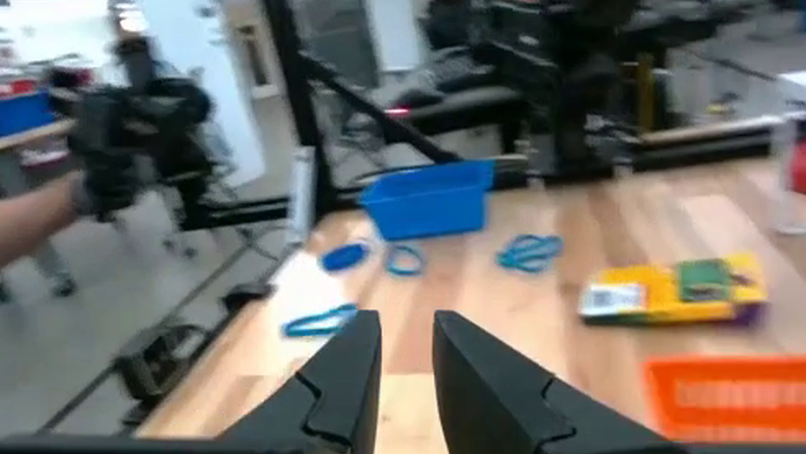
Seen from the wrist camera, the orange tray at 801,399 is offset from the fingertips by 0.202 metres to the right.
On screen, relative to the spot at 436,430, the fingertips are higher.
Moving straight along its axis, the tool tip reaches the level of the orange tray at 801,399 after 0.115 metres.
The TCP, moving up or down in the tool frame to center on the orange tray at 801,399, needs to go 0.103 metres down.
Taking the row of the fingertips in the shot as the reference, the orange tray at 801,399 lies below it.
